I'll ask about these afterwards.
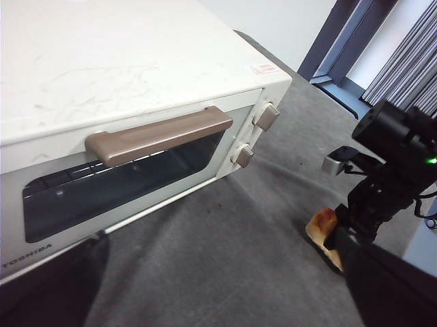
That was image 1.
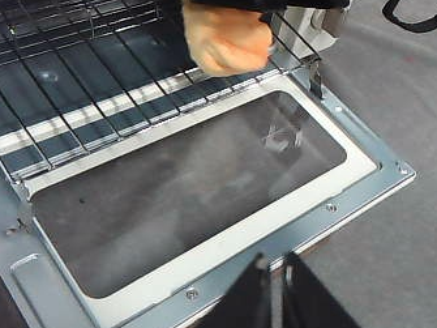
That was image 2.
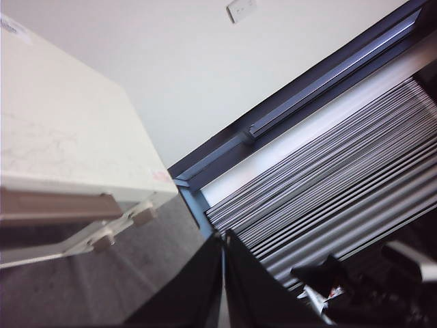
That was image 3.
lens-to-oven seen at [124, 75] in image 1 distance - 25.9cm
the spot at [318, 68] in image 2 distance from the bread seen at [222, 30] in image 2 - 20.6cm
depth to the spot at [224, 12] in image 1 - 101.8cm
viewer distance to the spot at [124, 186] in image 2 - 45.5cm
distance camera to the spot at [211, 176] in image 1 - 46.4cm
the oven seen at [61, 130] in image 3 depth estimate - 28.6cm
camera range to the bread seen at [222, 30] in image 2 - 39.3cm
